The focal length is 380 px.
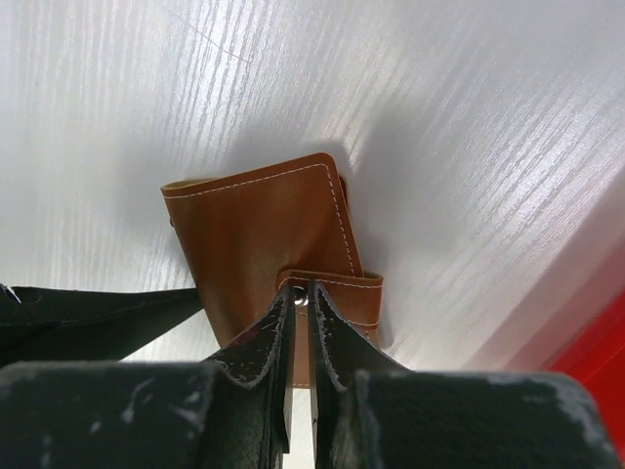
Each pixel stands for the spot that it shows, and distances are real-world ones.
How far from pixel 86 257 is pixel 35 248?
3.3 cm

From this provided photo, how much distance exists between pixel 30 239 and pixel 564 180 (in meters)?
0.243

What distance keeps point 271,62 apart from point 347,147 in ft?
0.124

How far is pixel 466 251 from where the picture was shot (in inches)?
5.44

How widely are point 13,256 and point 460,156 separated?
0.234 metres

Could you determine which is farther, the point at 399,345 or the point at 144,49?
the point at 399,345

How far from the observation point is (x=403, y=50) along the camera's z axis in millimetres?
115

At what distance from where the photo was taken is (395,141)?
12.8cm

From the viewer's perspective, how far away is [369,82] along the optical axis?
0.122m

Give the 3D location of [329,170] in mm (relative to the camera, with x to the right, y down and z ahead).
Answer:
(6, -24, 137)

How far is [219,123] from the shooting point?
14.2cm

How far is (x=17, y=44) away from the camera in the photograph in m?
0.151

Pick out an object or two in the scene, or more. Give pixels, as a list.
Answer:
- metal snap [301,299]

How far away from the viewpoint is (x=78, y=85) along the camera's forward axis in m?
0.152

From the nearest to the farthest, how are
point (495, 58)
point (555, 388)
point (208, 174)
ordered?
point (555, 388)
point (495, 58)
point (208, 174)

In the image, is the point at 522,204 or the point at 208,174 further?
the point at 208,174

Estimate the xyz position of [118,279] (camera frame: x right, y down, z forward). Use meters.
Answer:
(-0.099, 0.022, 0.195)

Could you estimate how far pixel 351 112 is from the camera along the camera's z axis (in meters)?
0.128
